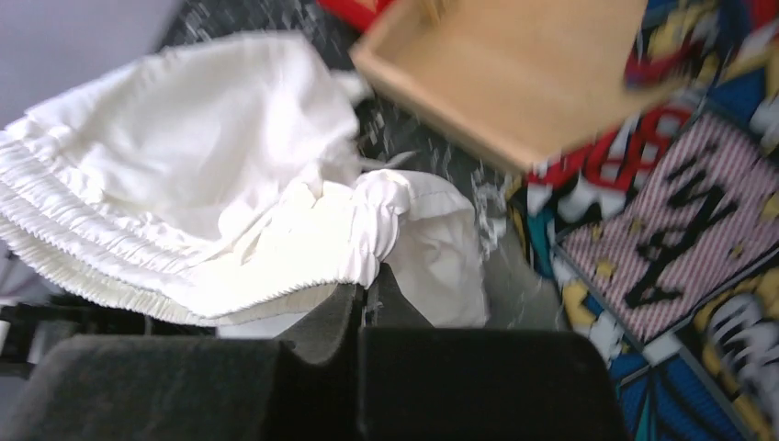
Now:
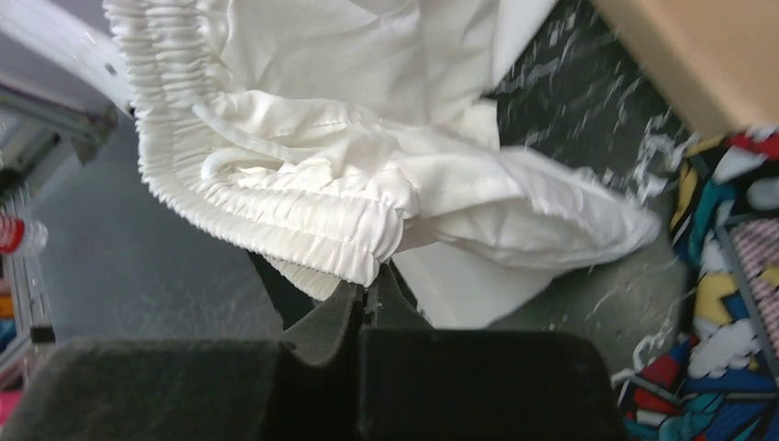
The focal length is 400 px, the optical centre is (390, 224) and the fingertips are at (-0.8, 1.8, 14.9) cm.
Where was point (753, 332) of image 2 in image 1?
[612, 321]
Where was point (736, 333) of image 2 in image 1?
[602, 328]
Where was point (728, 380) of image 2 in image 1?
[615, 370]
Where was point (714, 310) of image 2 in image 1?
[581, 315]
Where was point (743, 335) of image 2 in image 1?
[607, 327]
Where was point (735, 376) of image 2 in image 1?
[617, 364]
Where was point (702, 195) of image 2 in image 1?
[529, 227]
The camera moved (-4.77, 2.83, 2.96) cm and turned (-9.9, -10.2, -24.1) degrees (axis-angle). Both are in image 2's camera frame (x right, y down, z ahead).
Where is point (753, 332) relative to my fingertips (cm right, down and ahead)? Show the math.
Match in image 1: (612, 321)
Lens distortion: small
Without the rotation = (612, 321) rotated by (9.9, 10.2, 24.1) degrees = (649, 360)
Parallax in x = 649 - 753 = -104 px
Pixels from centre = 649 - 390 = 259 px
Depth = (focal length * move right - pixels from centre * move ahead) / parallax = (400 * (-4.77) - 259 * 2.96) / (-104) = (-1908 - 766.64) / (-104) = -2674.64 / (-104) = 25.7 cm
Right of the camera ≈ 23.7 cm
Down from the camera ≈ 7.0 cm
Offset = (right, down, depth) - fingertips = (23.7, 7.0, 25.7) - (-0.8, 1.8, 14.9) = (24.5, 5.2, 10.8) cm
Between the fingers? no
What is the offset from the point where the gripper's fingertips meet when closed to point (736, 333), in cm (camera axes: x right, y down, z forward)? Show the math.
Match in image 1: (602, 328)
Lens distortion: small
Without the rotation = (602, 328) rotated by (9.9, 10.2, 24.1) degrees = (635, 361)
Parallax in x = 635 - 736 = -101 px
Pixels from centre = 635 - 390 = 245 px
Depth = (focal length * move right - pixels from centre * move ahead) / parallax = (400 * (-4.77) - 245 * 2.96) / (-101) = (-1908 - 725.2) / (-101) = -2633.2 / (-101) = 26.1 cm
Right of the camera ≈ 22.9 cm
Down from the camera ≈ 7.2 cm
Offset = (right, down, depth) - fingertips = (22.9, 7.2, 26.1) - (-0.8, 1.8, 14.9) = (23.7, 5.4, 11.2) cm
Between the fingers? no
